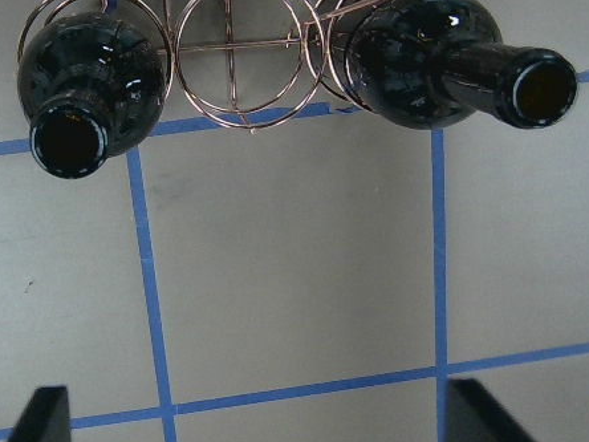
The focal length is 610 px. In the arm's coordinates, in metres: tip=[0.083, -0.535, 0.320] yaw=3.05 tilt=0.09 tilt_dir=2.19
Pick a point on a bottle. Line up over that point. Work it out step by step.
Bottle: pixel (90, 72)
Where the gripper would land: (198, 177)
Offset right in the picture ~ -0.052 m
Offset up in the picture ~ 0.084 m
Picture right, in the arm's axes = (cos(yaw), sin(yaw)) = (cos(3.05), sin(3.05)) = (-0.996, 0.091)
Picture up, in the arm's axes = (-sin(yaw), cos(yaw)) = (-0.091, -0.996)
Move = offset right * picture right + offset up * picture up = -0.052 * (-0.996, 0.091) + 0.084 * (-0.091, -0.996) = (0.044, -0.088) m
Target = tip + move = (0.083, -0.535) + (0.044, -0.088) = (0.127, -0.623) m
Length of the move = sqrt(0.044**2 + (-0.088)**2) = 0.098 m
Lined up to begin with (within 0.02 m)? 0.098 >= 0.02, so no
